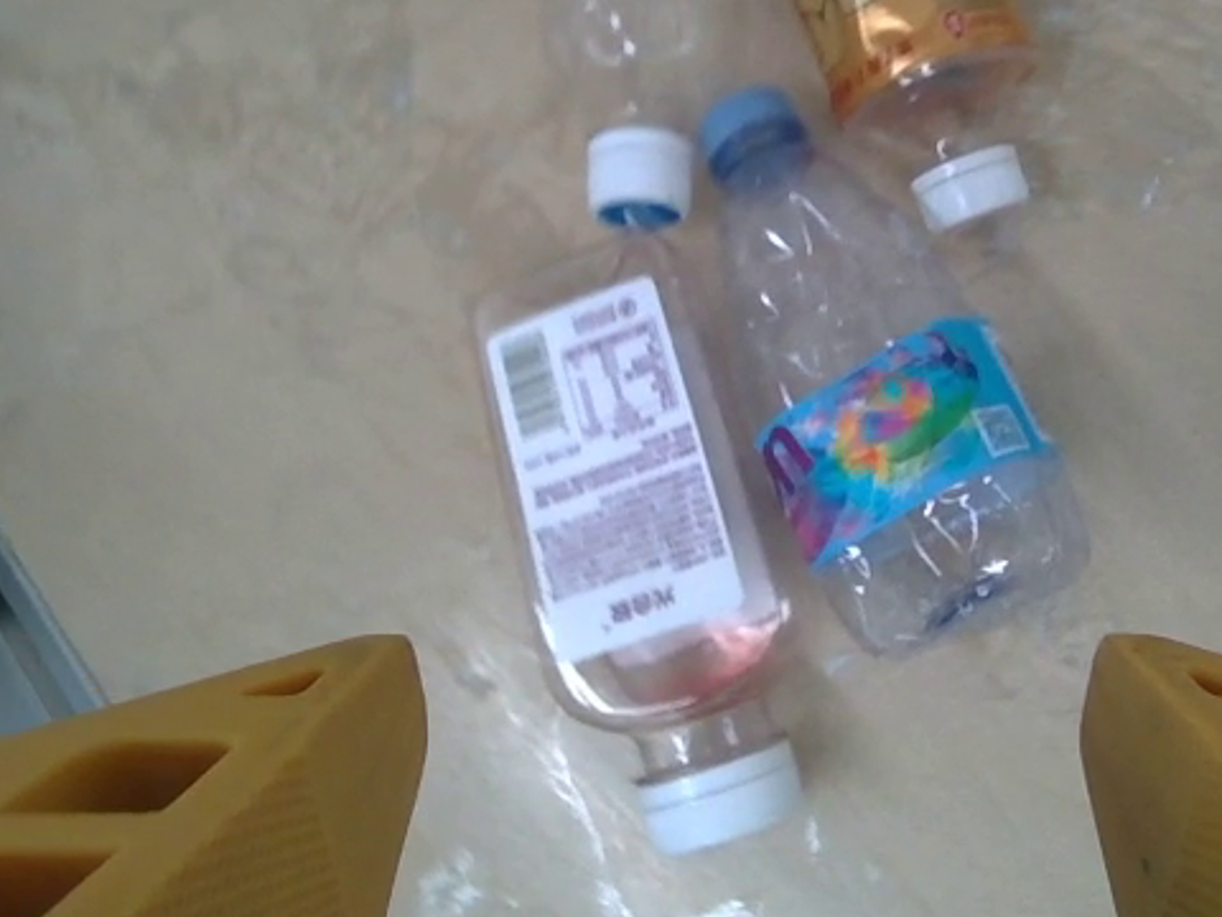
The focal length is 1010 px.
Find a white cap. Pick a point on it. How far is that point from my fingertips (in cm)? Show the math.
Where the fingertips would meet: pixel (754, 681), depth ≈ 9.4 cm
White cap: pixel (721, 803), depth ≈ 23.7 cm
Ahead = object depth - fingertip depth = 23.7 - 9.4 = 14.3 cm
Right of the fingertips ≈ -0.7 cm
Down from the fingertips ≈ 8.1 cm
Distance = √(ahead² + right² + down²) = √(14.3² + (-0.7)² + 8.1²) = 16.4 cm
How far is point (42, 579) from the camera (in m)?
0.350
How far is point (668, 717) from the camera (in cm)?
24.8
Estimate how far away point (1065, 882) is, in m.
0.248
